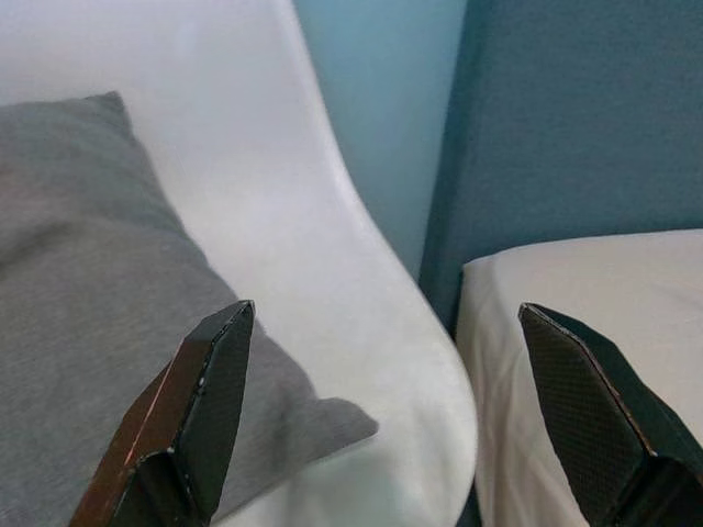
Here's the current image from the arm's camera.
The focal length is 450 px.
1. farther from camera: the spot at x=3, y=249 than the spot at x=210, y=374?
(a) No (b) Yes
b
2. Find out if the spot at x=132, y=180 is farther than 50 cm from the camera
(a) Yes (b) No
b
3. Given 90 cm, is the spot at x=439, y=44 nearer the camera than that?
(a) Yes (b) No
a
